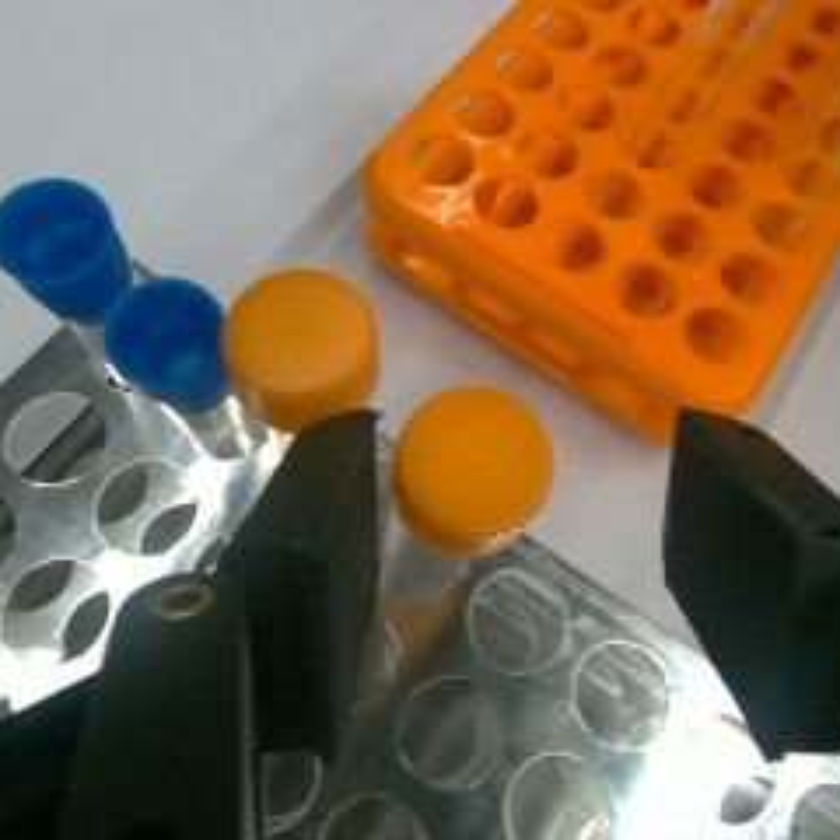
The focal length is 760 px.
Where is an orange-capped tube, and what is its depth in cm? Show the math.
Position in the image: (302, 323)
Opposite edges: (225, 351), (376, 351)
Span in pixels = 376 − 225 = 151 px
Actual span ≈ 2.0 cm
Distance = focal length × actual span ÷ span in pixels = 760 × 2.0 ÷ 151 = 10.1 cm
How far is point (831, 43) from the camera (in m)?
0.25
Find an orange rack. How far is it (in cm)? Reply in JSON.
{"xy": [617, 183], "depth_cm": 22.1}
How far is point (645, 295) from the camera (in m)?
0.21
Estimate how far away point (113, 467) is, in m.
0.15
